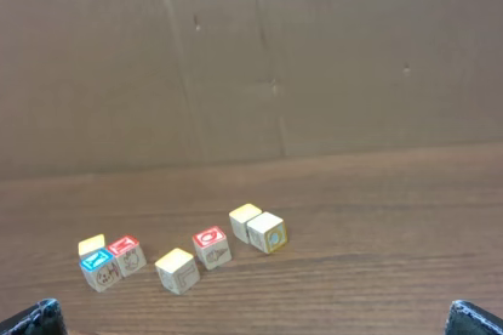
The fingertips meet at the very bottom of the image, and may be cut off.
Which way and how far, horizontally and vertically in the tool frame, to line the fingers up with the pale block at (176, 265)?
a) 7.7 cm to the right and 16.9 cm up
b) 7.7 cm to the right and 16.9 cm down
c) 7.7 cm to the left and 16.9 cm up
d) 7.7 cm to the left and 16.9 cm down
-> d)
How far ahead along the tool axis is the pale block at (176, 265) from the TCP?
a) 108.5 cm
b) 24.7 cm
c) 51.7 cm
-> b)
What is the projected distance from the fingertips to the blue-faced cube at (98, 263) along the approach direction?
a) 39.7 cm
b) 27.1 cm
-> b)
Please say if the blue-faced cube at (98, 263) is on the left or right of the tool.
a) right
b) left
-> b)
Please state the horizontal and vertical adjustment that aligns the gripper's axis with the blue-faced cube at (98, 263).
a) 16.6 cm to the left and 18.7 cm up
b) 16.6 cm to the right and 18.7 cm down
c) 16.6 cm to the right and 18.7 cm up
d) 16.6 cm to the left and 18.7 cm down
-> d)
